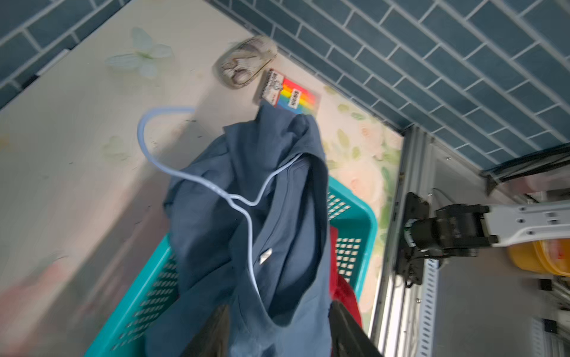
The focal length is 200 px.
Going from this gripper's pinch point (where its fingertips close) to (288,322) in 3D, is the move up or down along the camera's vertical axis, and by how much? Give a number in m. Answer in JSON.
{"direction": "down", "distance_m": 0.055}

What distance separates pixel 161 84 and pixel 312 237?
385 millimetres

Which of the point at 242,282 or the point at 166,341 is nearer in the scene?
the point at 242,282

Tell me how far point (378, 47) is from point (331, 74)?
123mm

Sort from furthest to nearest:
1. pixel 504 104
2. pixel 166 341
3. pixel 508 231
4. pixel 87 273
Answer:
pixel 504 104 → pixel 508 231 → pixel 87 273 → pixel 166 341

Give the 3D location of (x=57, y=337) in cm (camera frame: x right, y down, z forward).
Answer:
(-28.1, 17.2, 25.1)

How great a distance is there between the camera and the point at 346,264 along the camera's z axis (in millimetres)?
324

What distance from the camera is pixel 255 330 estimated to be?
160 millimetres

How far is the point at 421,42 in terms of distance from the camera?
1.396 ft

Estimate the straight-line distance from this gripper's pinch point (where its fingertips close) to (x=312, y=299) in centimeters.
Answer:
11.5

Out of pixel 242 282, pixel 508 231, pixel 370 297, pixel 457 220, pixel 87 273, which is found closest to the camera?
pixel 242 282

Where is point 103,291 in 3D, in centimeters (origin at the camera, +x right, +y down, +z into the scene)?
(-24.4, 13.0, 27.6)

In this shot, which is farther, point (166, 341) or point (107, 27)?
point (107, 27)

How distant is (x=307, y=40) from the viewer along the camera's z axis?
1.640 ft

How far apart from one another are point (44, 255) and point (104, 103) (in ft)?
0.757

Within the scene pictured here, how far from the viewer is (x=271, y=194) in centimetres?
22.1

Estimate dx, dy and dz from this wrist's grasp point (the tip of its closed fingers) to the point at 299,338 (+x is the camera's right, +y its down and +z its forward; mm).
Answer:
(19, 78, 90)

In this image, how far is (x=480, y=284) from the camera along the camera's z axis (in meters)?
0.510

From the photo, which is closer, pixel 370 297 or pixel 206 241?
pixel 206 241

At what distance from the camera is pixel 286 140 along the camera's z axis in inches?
9.38

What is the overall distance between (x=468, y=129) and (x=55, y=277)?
897 millimetres

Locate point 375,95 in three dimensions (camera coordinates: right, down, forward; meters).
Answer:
(0.270, -0.248, 0.554)

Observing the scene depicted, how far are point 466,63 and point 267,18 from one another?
0.458m

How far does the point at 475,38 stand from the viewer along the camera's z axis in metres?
0.391

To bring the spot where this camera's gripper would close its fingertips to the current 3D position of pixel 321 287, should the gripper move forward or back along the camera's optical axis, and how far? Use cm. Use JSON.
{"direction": "forward", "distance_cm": 10.9}

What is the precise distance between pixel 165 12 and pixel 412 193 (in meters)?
0.678

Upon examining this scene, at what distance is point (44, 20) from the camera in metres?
0.313
